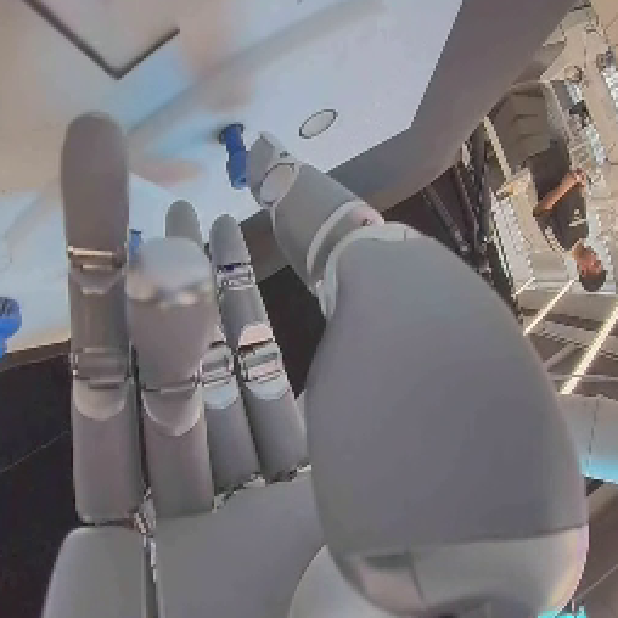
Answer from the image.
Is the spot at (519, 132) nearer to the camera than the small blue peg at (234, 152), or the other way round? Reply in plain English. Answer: The nearer one is the small blue peg at (234, 152).
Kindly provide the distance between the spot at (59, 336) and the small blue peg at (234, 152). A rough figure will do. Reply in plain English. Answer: Roughly 291 mm in a straight line.
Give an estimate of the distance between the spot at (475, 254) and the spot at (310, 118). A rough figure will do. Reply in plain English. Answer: ~613 mm
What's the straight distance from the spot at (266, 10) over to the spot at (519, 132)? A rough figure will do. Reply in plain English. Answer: approx 1871 mm
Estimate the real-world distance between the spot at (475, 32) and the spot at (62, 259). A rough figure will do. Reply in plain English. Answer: Looks like 261 mm.
